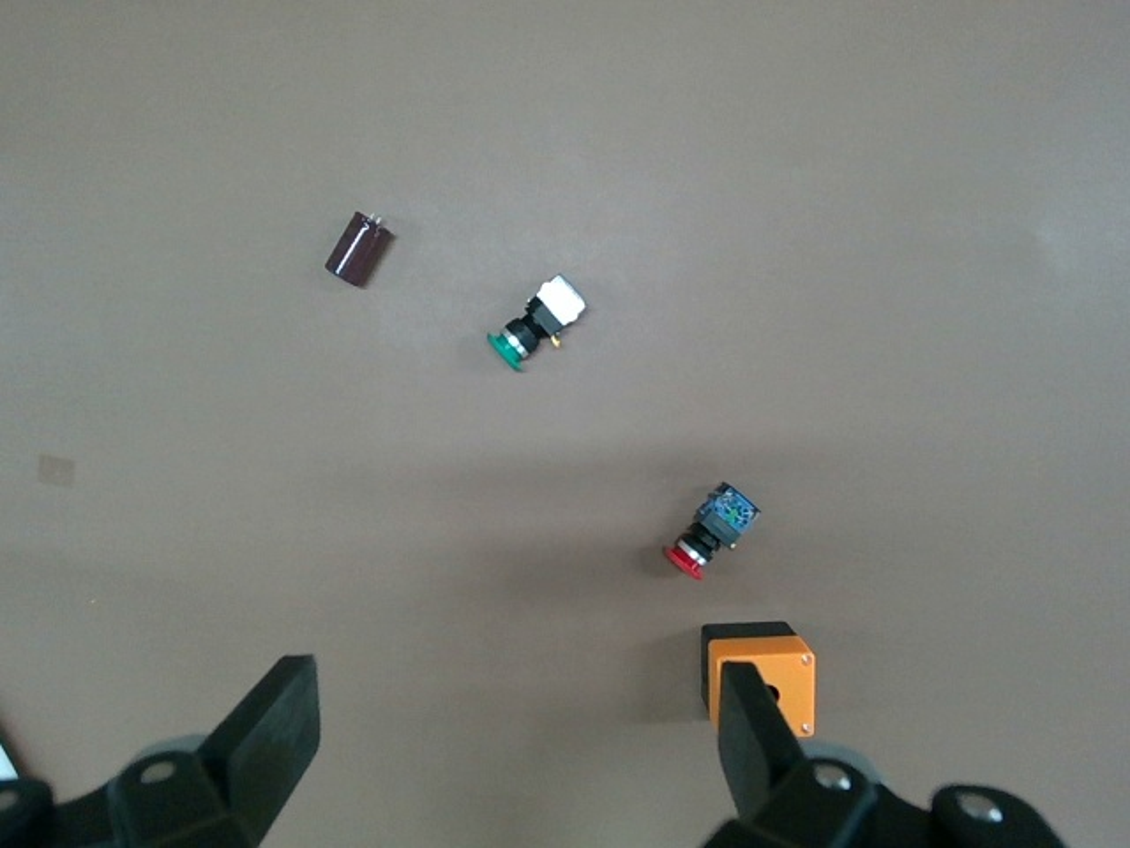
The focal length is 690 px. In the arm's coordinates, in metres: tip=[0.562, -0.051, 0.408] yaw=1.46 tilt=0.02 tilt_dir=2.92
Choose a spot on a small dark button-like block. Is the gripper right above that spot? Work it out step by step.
Small dark button-like block: pixel (362, 242)
Going straight down, the gripper lands at: (550, 453)
Gap right in the picture ≈ -0.142 m
Gap up in the picture ≈ 0.170 m
Picture right, in the arm's axes = (cos(yaw), sin(yaw)) = (cos(1.46), sin(1.46)) = (0.111, 0.994)
Picture up, in the arm's axes = (-sin(yaw), cos(yaw)) = (-0.994, 0.111)
Move = gap right × picture right + gap up × picture up = -0.142 × (0.111, 0.994) + 0.170 × (-0.994, 0.111) = (-0.185, -0.122) m
Target = tip + move = (0.562, -0.051) + (-0.185, -0.122) = (0.377, -0.173) m
Length of the move = √((-0.185)² + (-0.122)²) = 0.222 m
Lined up (within 0.02 m)? 0.222 ≥ 0.02, so no
